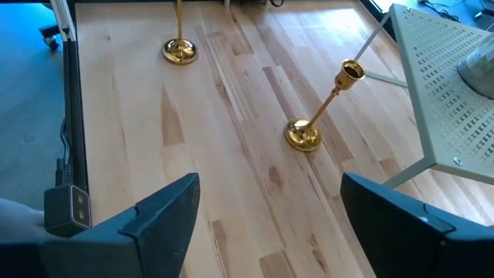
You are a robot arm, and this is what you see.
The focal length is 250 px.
how far in front of the tool tip is the gold holder at (x=302, y=133), along the approach
0.302m
Check: the gold holder at (x=302, y=133) lies to the left of the end effector? Reply YES or NO.
NO
